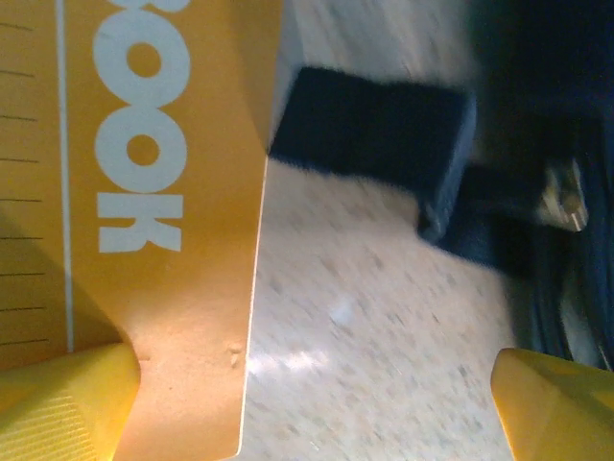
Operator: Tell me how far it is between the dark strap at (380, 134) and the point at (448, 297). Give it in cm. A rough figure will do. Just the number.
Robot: 8
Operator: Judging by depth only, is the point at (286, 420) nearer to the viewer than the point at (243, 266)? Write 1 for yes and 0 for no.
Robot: 0
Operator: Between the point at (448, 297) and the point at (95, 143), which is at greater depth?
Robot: point at (448, 297)
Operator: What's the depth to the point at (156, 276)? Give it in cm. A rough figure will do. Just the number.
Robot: 9
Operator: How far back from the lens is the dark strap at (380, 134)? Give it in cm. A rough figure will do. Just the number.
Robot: 9
